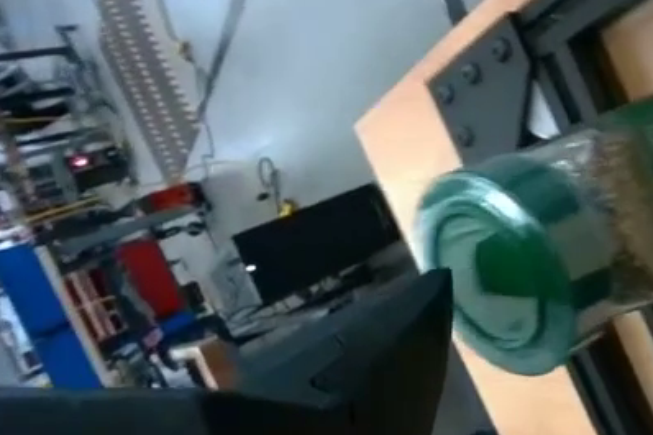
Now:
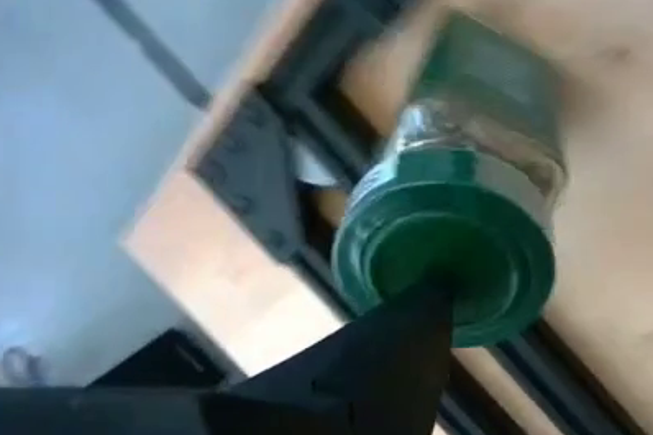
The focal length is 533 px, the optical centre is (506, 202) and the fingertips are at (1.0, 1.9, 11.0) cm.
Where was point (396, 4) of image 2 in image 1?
out of view
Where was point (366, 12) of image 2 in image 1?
out of view
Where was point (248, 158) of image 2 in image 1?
[481, 90]
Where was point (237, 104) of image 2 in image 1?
[484, 27]
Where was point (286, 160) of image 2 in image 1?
[524, 102]
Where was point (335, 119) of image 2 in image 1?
[583, 74]
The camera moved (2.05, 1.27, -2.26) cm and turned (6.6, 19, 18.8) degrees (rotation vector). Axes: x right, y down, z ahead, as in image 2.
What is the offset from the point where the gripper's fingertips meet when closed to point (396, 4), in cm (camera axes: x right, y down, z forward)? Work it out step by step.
Same point in image 1: out of view, so can't triangulate
Depth by eye ≈ 16.6 cm
Right of the camera = (x − centre x) × depth ÷ focal length = (396 − 506) × 16.6 ÷ 533 = -3.4 cm
Down from the camera = (y − centre y) × depth ÷ focal length = (4 − 202) × 16.6 ÷ 533 = -6.2 cm
Offset = (right, down, depth) − fingertips = (-3.4, -6.2, 16.6) − (1.0, 1.9, 11.0) = (-4.4, -8.1, 5.6) cm
Between the fingers? no
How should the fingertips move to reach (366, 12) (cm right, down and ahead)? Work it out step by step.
Same point in image 1: out of view, so can't triangulate
Depth by eye ≈ 16.4 cm
Right of the camera = (x − centre x) × depth ÷ focal length = (366 − 506) × 16.4 ÷ 533 = -4.3 cm
Down from the camera = (y − centre y) × depth ÷ focal length = (12 − 202) × 16.4 ÷ 533 = -5.8 cm
Offset = (right, down, depth) − fingertips = (-4.3, -5.8, 16.4) − (1.0, 1.9, 11.0) = (-5.3, -7.7, 5.4) cm
Between the fingers? no
